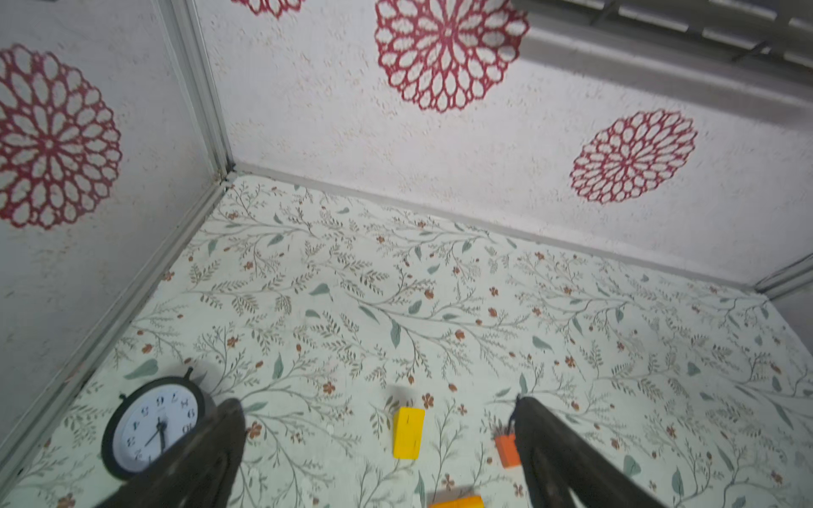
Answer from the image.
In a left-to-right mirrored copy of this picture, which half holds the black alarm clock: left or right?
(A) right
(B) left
(A) right
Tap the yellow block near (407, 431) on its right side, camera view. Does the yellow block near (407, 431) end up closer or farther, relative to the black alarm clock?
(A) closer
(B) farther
(A) closer
